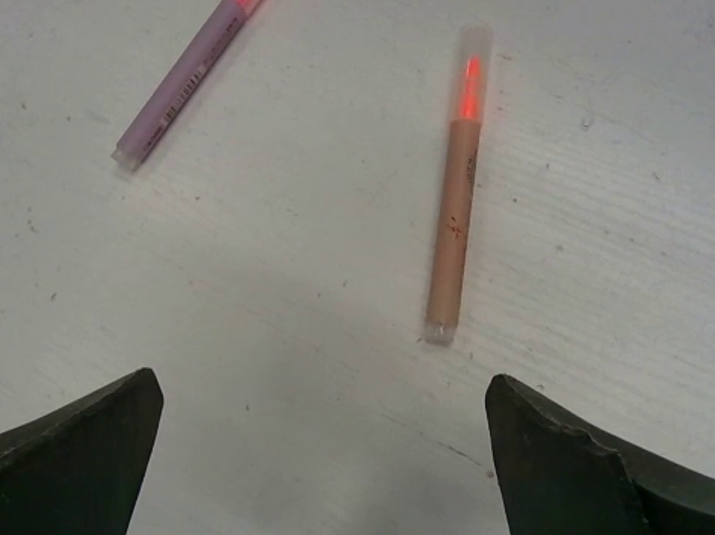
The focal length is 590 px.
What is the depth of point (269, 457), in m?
0.217
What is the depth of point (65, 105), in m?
0.256
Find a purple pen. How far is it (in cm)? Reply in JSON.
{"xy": [173, 94], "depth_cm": 23.8}
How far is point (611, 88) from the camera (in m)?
0.217
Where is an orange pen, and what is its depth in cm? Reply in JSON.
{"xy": [475, 35], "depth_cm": 22.9}
